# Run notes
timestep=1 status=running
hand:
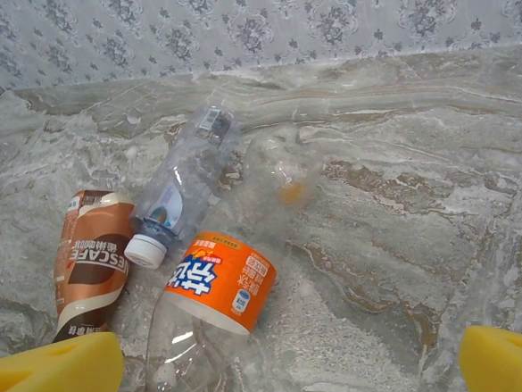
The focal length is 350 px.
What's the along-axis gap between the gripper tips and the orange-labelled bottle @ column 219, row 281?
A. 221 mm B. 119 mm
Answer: B.
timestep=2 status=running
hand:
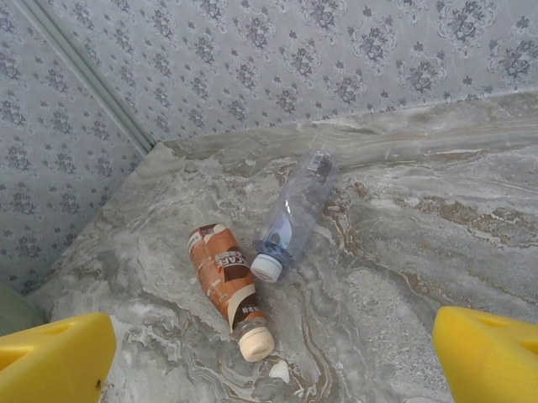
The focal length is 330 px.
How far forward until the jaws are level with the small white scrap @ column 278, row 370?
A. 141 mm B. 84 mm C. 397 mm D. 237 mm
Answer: A.
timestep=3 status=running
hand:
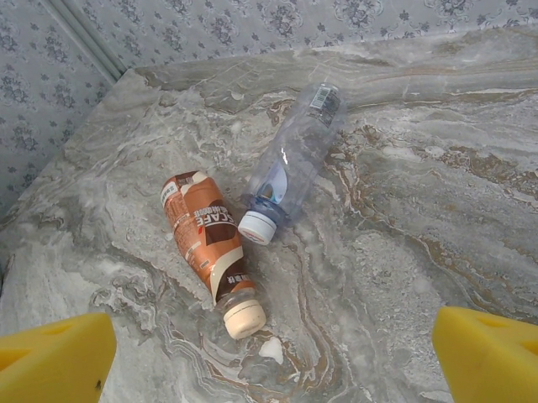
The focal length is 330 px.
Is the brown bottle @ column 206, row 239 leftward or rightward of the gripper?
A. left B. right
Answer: A.
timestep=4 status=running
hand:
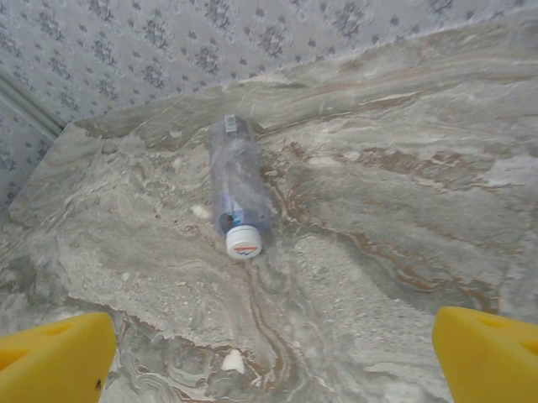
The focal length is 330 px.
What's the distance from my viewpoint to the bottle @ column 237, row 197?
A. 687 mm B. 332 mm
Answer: B.
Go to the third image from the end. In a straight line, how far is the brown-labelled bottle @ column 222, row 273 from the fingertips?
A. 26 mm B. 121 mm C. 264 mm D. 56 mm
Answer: C.
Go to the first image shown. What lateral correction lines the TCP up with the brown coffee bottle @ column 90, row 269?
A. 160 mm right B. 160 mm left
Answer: B.
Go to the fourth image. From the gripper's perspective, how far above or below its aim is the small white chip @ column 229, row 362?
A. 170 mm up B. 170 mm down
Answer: B.
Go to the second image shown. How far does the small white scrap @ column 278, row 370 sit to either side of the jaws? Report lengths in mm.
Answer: 8 mm right
